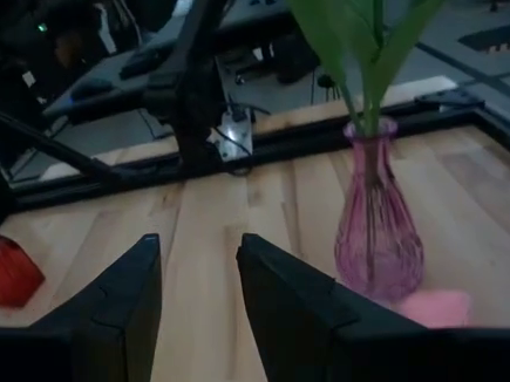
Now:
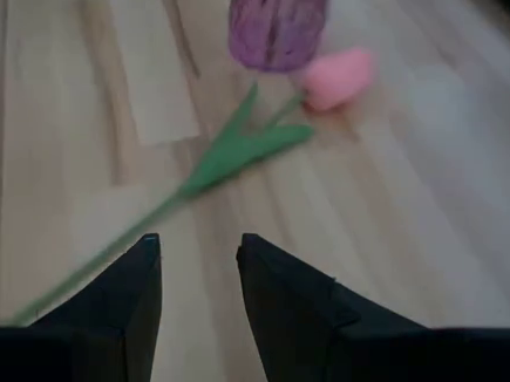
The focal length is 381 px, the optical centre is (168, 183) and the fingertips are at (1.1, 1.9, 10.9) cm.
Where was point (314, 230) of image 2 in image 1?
out of view
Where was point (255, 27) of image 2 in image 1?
[353, 264]
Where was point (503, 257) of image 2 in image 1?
out of view
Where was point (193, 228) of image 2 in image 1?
out of view
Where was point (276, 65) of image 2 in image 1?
[377, 293]
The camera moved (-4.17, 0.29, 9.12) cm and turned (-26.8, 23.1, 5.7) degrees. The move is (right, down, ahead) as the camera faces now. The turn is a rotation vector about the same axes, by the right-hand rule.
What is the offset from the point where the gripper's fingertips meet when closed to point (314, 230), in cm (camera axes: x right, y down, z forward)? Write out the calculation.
In image 1: out of view, so can't triangulate
Depth by eye ≈ 21.3 cm
Right of the camera = (x − centre x) × depth ÷ focal length = (314 − 168) × 21.3 ÷ 381 = 8.2 cm
Down from the camera = (y − centre y) × depth ÷ focal length = (230 − 183) × 21.3 ÷ 381 = 2.6 cm
From the fingertips = (right, down, depth) − fingertips = (8.2, 2.6, 21.3) − (1.1, 1.9, 10.9) = (7.1, 0.7, 10.4) cm
Would closing now pinch that exact spot? no
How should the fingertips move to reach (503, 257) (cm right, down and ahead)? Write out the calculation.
In image 1: out of view, so can't triangulate
Depth by eye ≈ 19.7 cm
Right of the camera ≈ 17.6 cm
Down from the camera ≈ 3.9 cm
From the fingertips = (right, down, depth) − fingertips = (17.6, 3.9, 19.7) − (1.1, 1.9, 10.9) = (16.5, 2.0, 8.8) cm
Would closing now pinch that exact spot? no
